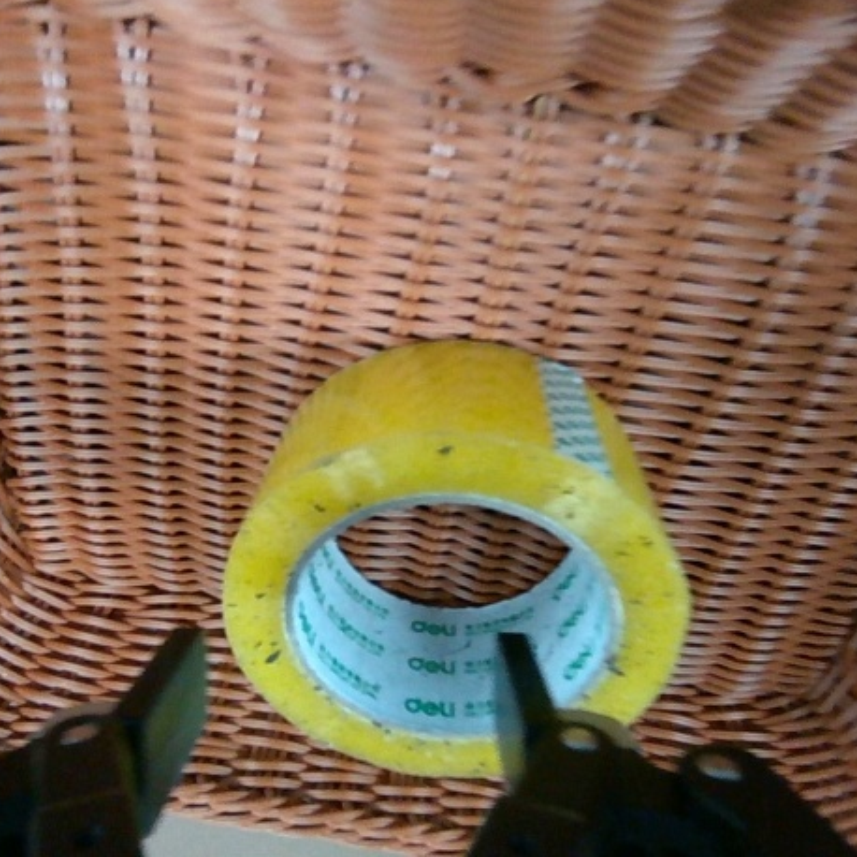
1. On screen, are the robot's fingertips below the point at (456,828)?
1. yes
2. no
2.
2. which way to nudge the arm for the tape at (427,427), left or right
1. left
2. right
2.
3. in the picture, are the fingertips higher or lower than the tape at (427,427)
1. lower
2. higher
1.
